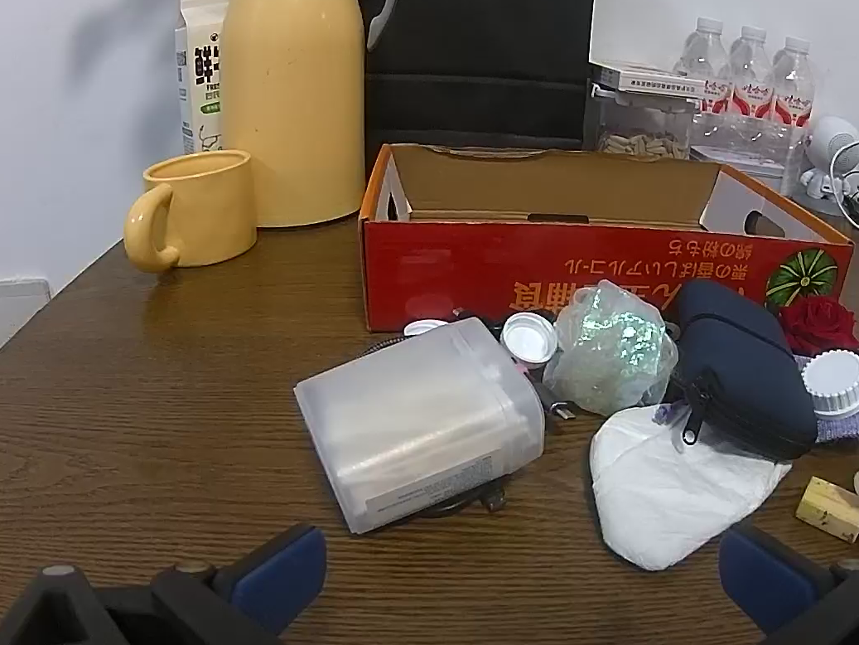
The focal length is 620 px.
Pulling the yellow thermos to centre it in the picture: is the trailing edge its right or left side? left
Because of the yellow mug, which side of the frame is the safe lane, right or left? right
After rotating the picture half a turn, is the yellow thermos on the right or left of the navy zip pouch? right
